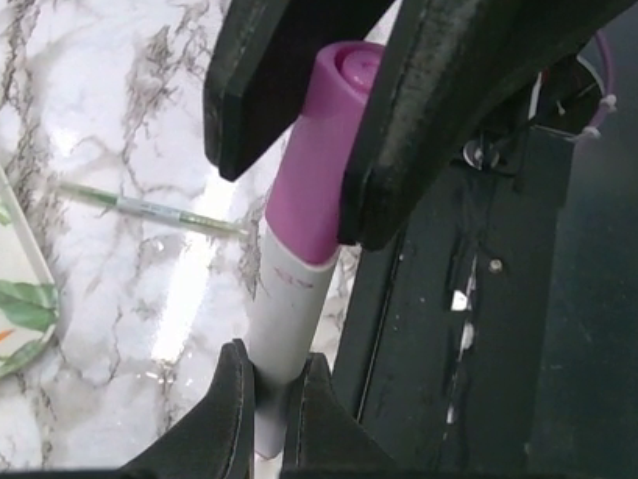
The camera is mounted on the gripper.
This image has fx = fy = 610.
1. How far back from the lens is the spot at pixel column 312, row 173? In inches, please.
3.7in
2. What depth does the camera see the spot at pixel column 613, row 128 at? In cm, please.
55.3cm
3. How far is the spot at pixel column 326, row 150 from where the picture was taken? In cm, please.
8.8cm
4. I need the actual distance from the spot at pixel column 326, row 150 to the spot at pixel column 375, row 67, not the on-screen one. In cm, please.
1.3cm
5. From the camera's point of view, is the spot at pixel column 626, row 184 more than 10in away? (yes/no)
yes
